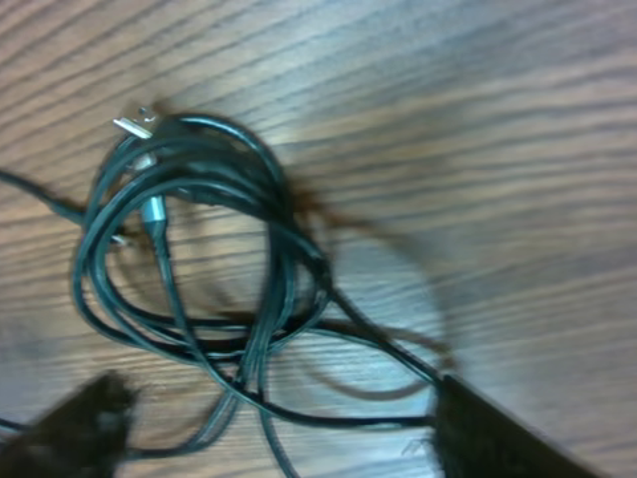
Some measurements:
Query: What offset, measured in the gripper's frame, separates the fingertips from the small silvery metal plug at column 138, row 124? A rough figure will do.
Result: 63 mm left; 40 mm up; 109 mm forward
